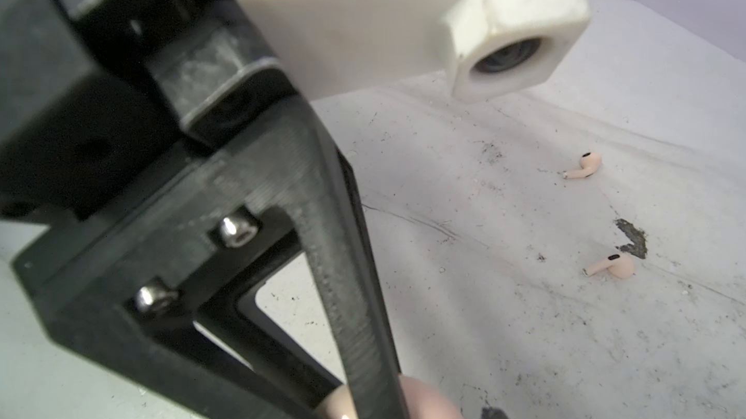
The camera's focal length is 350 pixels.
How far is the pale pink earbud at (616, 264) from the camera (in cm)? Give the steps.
Actual size ≈ 2.8 cm
Edge pixels: (592, 263), (634, 266)
Size in pixels = sqrt((634 - 592)^2 + (266 - 263)^2) = 42 px
Distance from the camera = focal length * actual size / size in pixels = 350 * 2.8 / 42 = 23.3 cm
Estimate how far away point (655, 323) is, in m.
0.227
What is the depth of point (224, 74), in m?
0.058
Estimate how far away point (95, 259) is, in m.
0.066
